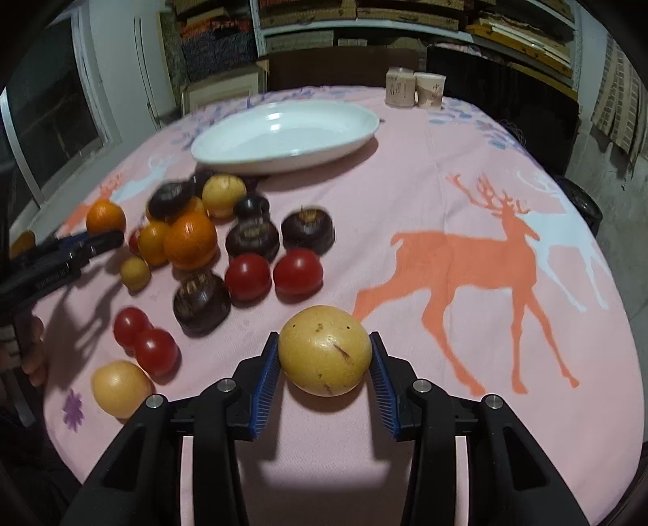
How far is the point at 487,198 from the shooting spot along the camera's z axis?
0.710 ft

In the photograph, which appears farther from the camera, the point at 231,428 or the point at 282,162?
the point at 282,162

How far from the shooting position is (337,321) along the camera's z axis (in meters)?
0.106

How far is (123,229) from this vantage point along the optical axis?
178 mm

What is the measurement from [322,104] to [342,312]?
0.400 metres

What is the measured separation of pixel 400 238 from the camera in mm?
183

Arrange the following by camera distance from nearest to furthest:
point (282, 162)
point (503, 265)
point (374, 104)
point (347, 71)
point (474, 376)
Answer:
point (474, 376)
point (503, 265)
point (282, 162)
point (374, 104)
point (347, 71)

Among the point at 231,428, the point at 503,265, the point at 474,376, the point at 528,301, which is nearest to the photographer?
the point at 231,428

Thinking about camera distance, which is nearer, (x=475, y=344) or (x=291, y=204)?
(x=475, y=344)

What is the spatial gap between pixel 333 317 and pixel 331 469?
0.257 feet

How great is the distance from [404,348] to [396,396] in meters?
0.063

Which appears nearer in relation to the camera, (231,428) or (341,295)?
(231,428)

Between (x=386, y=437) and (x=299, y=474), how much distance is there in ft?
0.158

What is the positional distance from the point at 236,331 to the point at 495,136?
48.9 centimetres

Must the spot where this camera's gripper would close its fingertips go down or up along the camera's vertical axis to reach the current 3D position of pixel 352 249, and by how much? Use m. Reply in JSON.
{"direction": "up", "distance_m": 0.056}

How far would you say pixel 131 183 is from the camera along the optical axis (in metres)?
0.311

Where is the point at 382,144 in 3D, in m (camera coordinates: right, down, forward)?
(0.077, -0.179, 0.299)

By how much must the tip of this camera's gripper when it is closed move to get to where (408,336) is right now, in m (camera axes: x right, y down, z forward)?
(0.047, -0.001, 0.009)

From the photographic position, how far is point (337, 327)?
102 mm

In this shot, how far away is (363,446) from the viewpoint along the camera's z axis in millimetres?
102

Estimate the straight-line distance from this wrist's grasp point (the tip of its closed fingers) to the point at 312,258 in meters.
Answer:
0.053

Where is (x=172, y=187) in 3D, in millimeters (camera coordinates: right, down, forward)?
(-135, -77, 179)

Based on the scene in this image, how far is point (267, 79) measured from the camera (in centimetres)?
106.4

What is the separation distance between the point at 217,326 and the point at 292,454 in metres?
0.093

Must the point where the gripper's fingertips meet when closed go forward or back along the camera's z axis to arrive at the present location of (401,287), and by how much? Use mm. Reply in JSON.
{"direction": "forward", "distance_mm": 28}

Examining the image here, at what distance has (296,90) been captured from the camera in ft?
1.859

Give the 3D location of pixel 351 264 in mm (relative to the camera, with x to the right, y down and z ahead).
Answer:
(17, -8, 172)
